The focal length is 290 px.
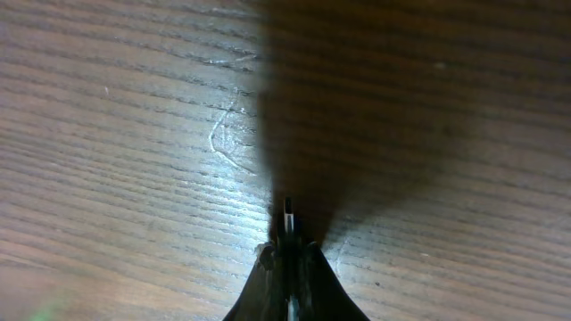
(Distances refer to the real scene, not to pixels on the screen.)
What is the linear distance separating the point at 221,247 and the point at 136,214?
0.031m

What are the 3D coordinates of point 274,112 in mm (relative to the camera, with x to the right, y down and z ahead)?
(-2, -12, 72)

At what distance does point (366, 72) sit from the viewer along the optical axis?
0.211 feet

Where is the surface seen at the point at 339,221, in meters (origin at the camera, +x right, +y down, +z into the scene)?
(0.017, 0.019, 0.088)

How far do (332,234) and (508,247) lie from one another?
5.1 centimetres

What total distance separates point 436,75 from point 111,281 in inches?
5.64

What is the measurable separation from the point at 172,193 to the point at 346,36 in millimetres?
68

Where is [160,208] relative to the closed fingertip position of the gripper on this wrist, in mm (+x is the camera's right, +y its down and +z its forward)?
(-41, -18, 1)

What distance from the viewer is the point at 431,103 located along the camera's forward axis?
0.065 metres

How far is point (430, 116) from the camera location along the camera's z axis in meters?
0.067

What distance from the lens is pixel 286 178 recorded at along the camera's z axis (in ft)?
0.270

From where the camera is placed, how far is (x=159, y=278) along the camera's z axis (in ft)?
0.387

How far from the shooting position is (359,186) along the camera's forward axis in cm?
8.0

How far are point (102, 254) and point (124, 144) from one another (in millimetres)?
59

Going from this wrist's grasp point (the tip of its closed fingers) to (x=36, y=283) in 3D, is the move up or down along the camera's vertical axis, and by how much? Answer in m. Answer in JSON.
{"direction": "down", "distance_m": 0.024}

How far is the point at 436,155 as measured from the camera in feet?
0.235

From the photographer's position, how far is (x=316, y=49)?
6.3 centimetres

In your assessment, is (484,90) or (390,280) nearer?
(484,90)

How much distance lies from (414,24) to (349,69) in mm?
15

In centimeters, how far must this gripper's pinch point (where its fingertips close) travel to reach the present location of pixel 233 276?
2.6

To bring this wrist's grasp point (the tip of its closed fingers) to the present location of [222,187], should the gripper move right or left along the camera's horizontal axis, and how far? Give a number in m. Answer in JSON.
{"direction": "left", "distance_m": 0.018}

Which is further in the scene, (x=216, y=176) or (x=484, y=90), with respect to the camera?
(x=216, y=176)

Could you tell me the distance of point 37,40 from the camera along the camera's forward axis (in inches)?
2.81

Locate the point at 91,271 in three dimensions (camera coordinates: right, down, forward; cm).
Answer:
(-8.2, 4.8, 12.3)

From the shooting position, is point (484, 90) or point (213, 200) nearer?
point (484, 90)
